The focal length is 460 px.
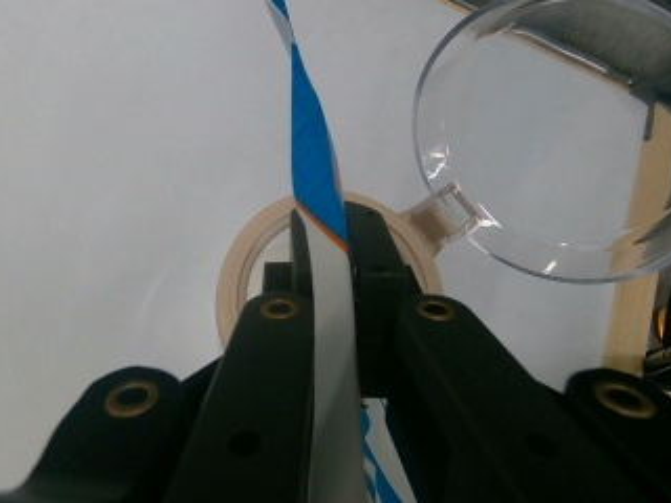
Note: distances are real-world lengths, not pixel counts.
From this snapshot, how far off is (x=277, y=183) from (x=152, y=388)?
206 mm

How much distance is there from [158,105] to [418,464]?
0.24m

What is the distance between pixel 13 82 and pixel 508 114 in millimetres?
300

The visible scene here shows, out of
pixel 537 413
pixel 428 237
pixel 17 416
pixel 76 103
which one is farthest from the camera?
pixel 76 103

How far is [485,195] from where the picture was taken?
292mm

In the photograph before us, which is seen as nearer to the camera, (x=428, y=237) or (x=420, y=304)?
(x=420, y=304)

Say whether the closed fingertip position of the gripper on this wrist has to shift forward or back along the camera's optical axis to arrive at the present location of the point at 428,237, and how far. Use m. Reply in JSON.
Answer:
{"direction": "forward", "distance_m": 0.062}

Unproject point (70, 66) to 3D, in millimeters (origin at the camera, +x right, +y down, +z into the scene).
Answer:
(-150, -105, 246)

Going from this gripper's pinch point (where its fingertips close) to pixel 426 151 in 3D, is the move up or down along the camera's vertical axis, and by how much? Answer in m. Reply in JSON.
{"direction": "up", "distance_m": 0.026}

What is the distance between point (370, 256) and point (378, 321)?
0.047ft

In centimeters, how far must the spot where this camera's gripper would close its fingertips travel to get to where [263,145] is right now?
16.9

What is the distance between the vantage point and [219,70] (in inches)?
10.50

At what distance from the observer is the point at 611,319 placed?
293 mm

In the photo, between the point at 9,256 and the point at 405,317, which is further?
the point at 9,256

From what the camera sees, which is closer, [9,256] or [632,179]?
[9,256]

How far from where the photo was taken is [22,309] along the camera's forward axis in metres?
0.21

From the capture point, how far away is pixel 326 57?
0.941 feet

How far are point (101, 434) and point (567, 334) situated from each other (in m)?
0.28

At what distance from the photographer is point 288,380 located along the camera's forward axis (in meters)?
0.06

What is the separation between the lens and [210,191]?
24.9 cm

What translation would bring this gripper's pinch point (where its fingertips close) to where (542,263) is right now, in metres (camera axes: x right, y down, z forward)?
(0.065, 0.008, 0.034)

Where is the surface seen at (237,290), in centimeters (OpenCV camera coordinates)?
(-3.2, 1.3, 14.8)

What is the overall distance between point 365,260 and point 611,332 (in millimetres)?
260

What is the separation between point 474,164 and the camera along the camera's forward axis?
11.62 inches

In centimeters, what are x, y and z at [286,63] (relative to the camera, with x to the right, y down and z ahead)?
(-3.1, -11.6, 27.9)

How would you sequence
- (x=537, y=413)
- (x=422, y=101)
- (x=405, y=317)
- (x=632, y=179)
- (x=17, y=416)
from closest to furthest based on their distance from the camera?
1. (x=537, y=413)
2. (x=405, y=317)
3. (x=422, y=101)
4. (x=17, y=416)
5. (x=632, y=179)

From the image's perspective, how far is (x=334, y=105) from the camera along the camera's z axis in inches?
11.06
